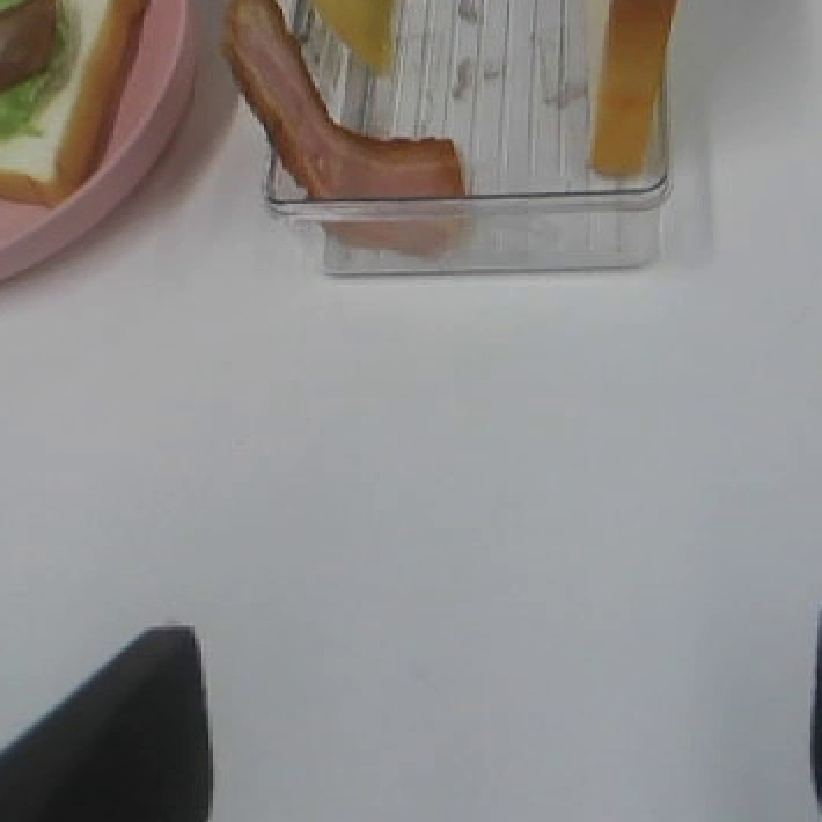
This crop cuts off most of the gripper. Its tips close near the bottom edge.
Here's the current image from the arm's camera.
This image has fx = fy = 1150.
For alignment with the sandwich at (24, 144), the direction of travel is left.
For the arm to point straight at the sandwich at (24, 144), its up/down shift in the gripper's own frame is one centimetre up.
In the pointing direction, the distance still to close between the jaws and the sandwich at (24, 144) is thirty-four centimetres.
